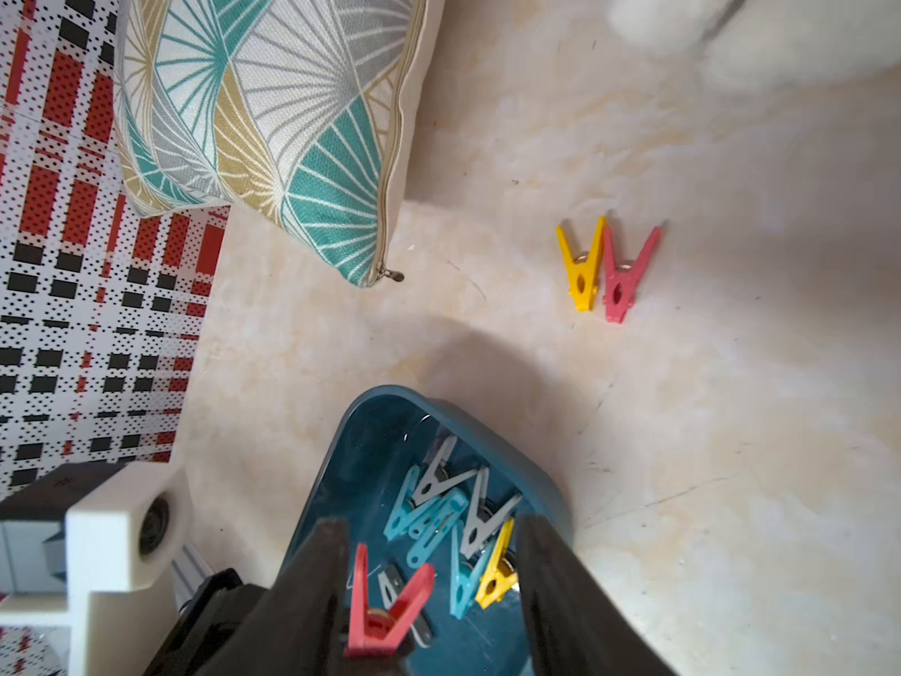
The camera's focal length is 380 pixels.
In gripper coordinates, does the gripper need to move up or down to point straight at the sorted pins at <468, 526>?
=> You'd move down.
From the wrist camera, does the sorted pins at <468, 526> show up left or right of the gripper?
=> The answer is right.
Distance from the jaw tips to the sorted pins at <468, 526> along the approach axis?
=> Still 112 millimetres.
